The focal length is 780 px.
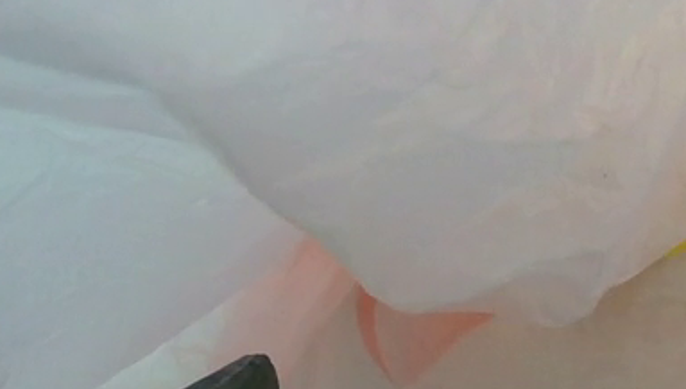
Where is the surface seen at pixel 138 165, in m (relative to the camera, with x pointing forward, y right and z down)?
(0.239, -0.056, -0.007)

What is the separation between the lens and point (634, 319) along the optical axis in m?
0.177

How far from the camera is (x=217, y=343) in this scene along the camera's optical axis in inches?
8.48

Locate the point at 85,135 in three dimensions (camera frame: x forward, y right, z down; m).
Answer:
(0.247, -0.073, -0.016)

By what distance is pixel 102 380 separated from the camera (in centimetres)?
22.4

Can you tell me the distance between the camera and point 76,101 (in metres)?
0.245

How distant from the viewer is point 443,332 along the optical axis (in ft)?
0.631

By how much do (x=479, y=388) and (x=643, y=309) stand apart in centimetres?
4.5

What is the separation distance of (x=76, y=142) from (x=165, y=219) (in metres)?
0.039

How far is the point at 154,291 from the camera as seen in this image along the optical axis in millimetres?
227

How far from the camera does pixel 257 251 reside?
0.716ft

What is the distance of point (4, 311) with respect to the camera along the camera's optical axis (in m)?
0.242

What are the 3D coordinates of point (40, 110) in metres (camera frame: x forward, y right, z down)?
(0.253, -0.086, -0.024)

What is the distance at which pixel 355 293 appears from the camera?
203 millimetres
